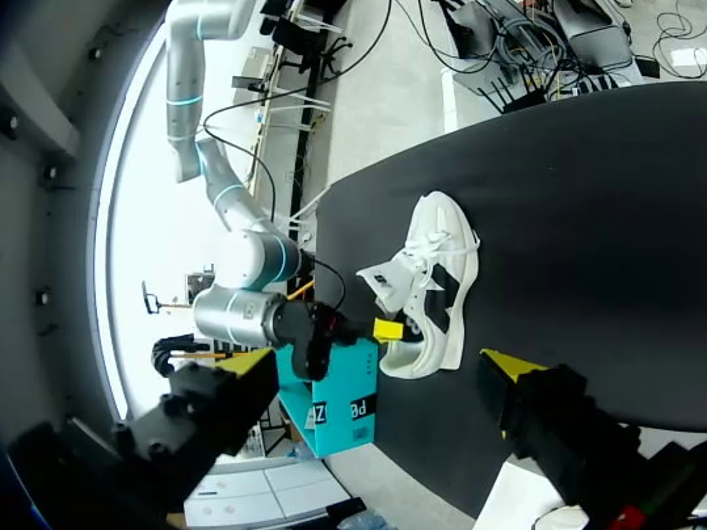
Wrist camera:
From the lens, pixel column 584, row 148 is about 22.2 cm away.
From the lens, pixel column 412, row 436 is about 48.2 cm away.
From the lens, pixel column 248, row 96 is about 291.6 cm away.
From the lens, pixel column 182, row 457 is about 4.5 cm away.
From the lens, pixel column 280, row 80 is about 309.8 cm away.
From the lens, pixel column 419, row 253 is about 37.6 cm away.
